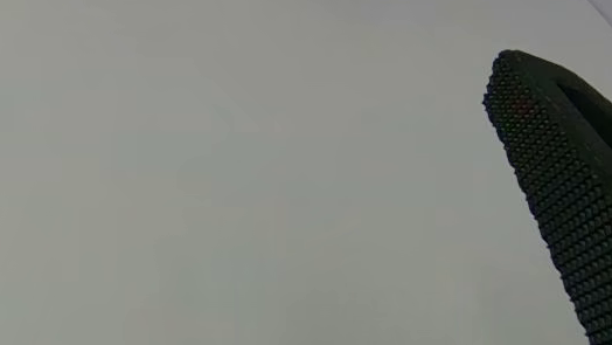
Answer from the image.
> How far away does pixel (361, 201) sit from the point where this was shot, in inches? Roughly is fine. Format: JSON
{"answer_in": 12}
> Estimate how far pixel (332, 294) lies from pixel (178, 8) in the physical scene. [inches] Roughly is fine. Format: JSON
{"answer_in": 8}
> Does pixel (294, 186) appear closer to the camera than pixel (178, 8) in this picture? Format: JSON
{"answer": true}
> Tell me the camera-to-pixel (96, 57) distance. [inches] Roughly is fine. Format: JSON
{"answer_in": 14}
